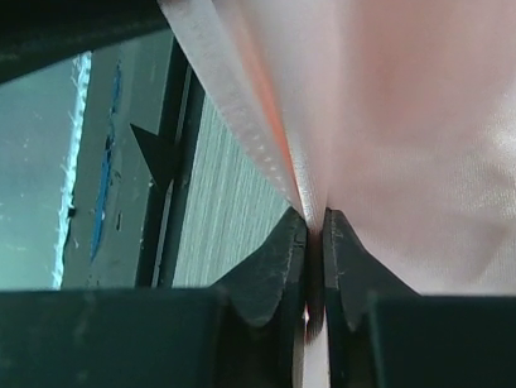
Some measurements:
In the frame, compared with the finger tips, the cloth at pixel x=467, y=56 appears higher.
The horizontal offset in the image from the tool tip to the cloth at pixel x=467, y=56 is 5.0 centimeters right.
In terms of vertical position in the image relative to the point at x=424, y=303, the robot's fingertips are further up.
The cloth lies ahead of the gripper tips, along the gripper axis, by 5.1 centimeters.
